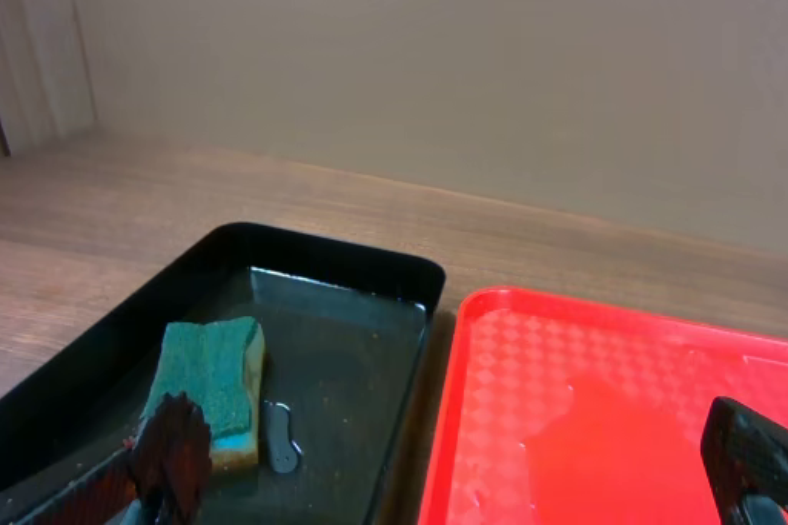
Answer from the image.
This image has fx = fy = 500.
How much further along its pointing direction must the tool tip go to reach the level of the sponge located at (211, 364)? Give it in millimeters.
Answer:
158 millimeters.
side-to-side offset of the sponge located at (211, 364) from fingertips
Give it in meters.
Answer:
0.141 meters left.
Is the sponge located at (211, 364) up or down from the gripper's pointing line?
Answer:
Down.
